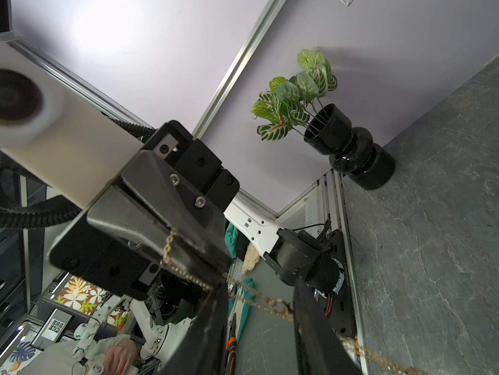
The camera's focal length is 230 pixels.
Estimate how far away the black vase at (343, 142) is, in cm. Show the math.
True span: about 19.4 cm
Edges: (316, 116), (385, 182)
Span in pixels = sqrt((385 - 316)^2 + (182 - 116)^2) = 95 px
Depth = focal length * true span / span in pixels = 230 * 19.4 / 95 = 47.0 cm
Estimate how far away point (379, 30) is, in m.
0.462
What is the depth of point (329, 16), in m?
0.461
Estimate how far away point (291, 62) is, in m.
0.520
